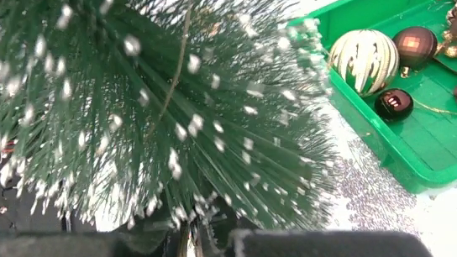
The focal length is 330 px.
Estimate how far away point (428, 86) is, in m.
0.379
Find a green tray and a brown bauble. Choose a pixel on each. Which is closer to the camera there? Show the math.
Green tray: at (414, 157), depth ≈ 28.2 cm
Brown bauble: at (417, 42), depth ≈ 37.0 cm
Depths: 28.2 < 37.0
Closer to the camera: green tray
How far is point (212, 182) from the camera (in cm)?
10.6
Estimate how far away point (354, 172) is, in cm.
34.8
